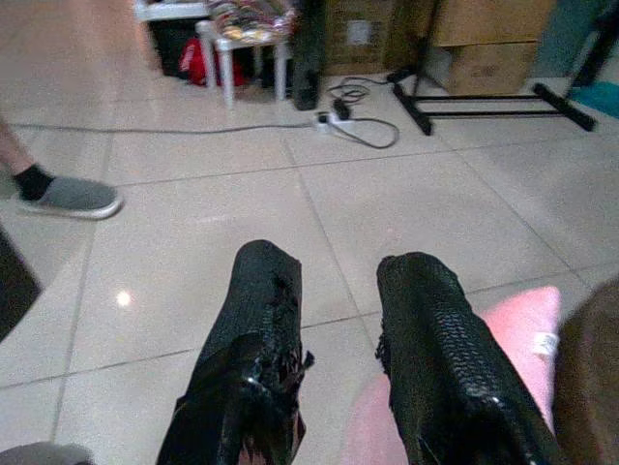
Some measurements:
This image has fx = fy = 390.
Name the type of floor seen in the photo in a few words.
Shiny, light-coloured tiles
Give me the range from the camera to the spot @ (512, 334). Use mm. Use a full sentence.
The z-distance from the camera to the spot @ (512, 334) is 398mm.
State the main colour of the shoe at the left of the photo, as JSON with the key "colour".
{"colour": "grey"}
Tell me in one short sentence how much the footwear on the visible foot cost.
I can't tell what it cost from the photo.
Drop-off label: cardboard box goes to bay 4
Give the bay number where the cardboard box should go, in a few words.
Bay 4
